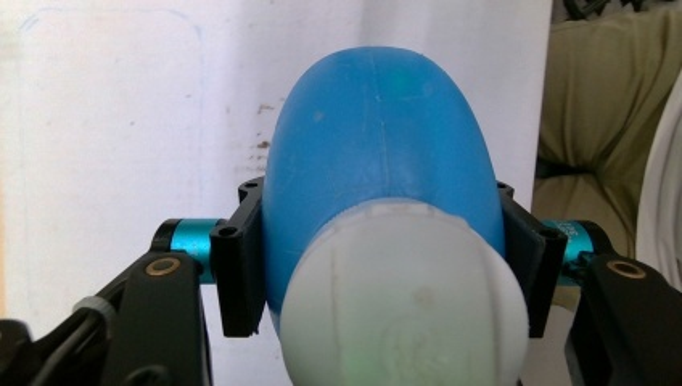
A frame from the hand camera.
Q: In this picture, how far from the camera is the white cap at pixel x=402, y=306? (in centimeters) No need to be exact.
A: 6 centimeters
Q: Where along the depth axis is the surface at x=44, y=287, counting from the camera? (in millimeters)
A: 348 millimeters
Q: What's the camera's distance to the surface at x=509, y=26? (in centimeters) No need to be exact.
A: 30 centimeters
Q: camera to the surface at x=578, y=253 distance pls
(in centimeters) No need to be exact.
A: 9 centimeters
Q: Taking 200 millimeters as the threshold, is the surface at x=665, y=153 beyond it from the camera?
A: yes
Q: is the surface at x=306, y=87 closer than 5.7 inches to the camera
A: yes
